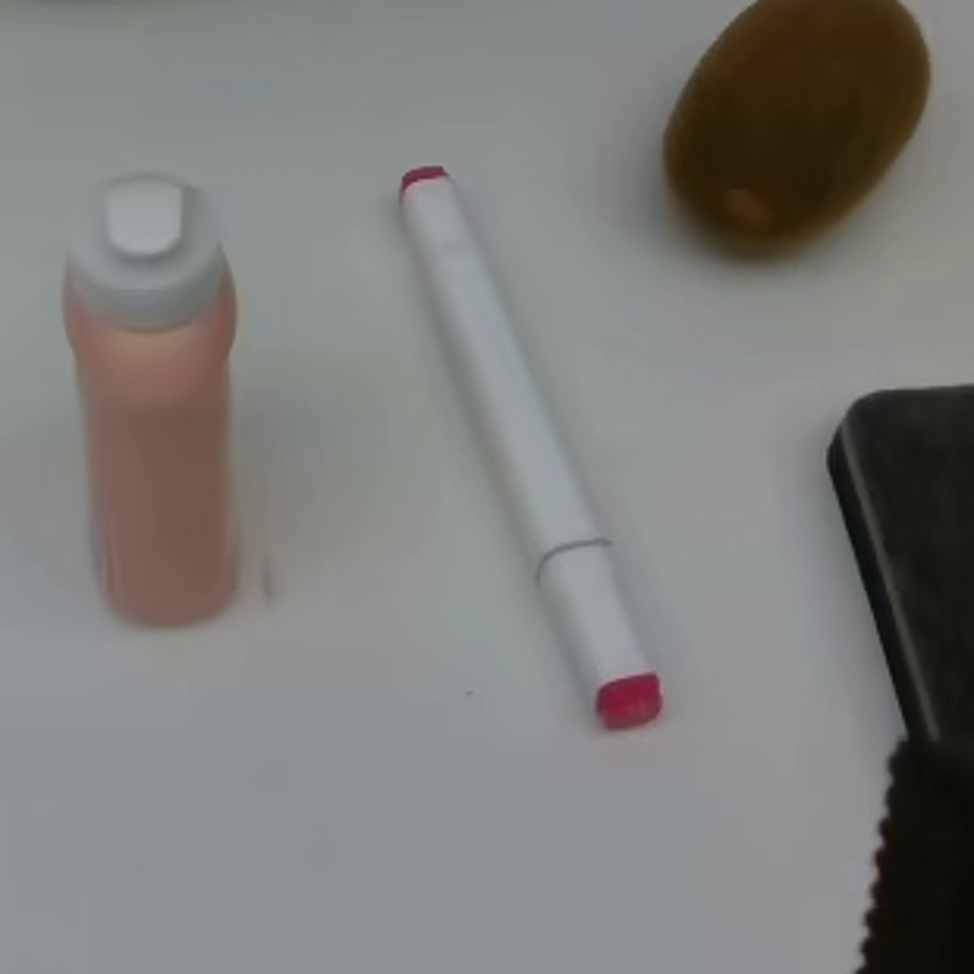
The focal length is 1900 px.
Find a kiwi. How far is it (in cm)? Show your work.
Position in the image: (796, 111)
Endpoints: (715, 41), (877, 180)
Span in pixels = √((877 - 715)² + (180 - 41)²) = 213 px
True span ≈ 5.2 cm
Distance from the camera = focal length · true span / span in pixels = 1900 · 5.2 / 213 = 46.4 cm
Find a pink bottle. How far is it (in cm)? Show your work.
Position in the image: (146, 268)
Endpoints: (83, 400), (227, 400)
Span in pixels = 227 - 83 = 144 px
True span ≈ 2.8 cm
Distance from the camera = focal length · true span / span in pixels = 1900 · 2.8 / 144 = 36.9 cm
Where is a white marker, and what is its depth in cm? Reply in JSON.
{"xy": [545, 494], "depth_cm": 43.4}
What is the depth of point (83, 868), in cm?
40.0
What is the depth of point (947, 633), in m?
0.41
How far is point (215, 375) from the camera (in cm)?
36.6
